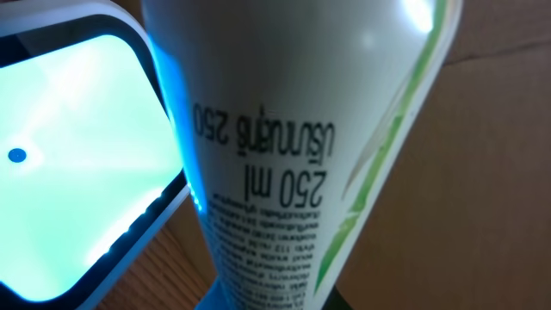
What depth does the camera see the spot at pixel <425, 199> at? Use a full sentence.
The spot at pixel <425, 199> appears at a camera distance of 23.4 cm.
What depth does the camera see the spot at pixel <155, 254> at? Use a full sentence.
The spot at pixel <155, 254> appears at a camera distance of 22.3 cm.
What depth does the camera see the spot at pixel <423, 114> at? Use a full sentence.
The spot at pixel <423, 114> appears at a camera distance of 19.6 cm.
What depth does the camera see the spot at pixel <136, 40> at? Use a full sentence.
The spot at pixel <136, 40> appears at a camera distance of 10.6 cm.
